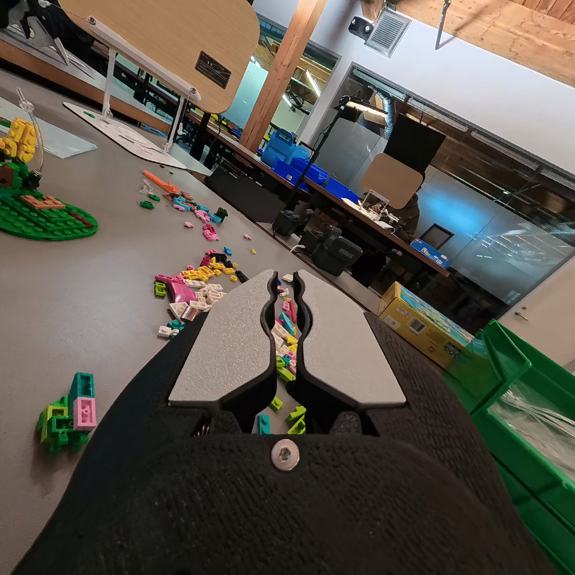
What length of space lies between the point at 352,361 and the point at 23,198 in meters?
0.299

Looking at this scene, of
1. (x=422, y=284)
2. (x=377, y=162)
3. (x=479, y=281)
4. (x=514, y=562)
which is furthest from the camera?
(x=479, y=281)

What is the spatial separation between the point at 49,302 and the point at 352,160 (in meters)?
4.148

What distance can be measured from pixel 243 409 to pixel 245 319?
32 millimetres

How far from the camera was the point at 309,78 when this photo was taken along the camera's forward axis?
375.9 cm

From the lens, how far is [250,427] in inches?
6.11

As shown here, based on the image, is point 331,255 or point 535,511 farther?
point 331,255

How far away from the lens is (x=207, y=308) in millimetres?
234

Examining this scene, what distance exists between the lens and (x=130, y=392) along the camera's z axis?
0.066m

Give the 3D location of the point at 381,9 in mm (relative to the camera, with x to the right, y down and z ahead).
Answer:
(1189, -3515, 3046)

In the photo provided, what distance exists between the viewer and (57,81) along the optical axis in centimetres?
55.7

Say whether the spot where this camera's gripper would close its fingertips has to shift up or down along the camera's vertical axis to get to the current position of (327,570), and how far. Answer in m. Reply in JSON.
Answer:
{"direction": "down", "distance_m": 0.051}

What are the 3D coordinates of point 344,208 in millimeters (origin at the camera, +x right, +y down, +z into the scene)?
(394, -544, 1657)

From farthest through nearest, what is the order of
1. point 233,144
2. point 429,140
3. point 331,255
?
point 233,144 → point 429,140 → point 331,255

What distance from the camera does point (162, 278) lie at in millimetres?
229

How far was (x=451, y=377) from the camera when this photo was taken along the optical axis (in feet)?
1.244

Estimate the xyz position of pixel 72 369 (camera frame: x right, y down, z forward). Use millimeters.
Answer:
(-122, 46, 136)

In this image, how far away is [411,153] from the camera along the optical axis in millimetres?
1418

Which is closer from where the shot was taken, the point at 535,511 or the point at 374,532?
the point at 374,532

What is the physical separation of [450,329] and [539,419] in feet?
0.860

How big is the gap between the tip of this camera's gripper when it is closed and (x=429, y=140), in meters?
1.619

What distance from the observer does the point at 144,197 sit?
1.203ft

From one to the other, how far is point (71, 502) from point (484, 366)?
350 mm

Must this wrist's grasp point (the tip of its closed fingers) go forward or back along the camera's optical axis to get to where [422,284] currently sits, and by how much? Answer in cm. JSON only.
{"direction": "forward", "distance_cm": 171.9}

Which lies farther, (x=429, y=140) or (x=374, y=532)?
(x=429, y=140)

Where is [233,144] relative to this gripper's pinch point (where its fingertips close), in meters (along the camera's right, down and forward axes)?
(-0.445, -1.172, 1.843)

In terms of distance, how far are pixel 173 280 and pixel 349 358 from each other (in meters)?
0.207
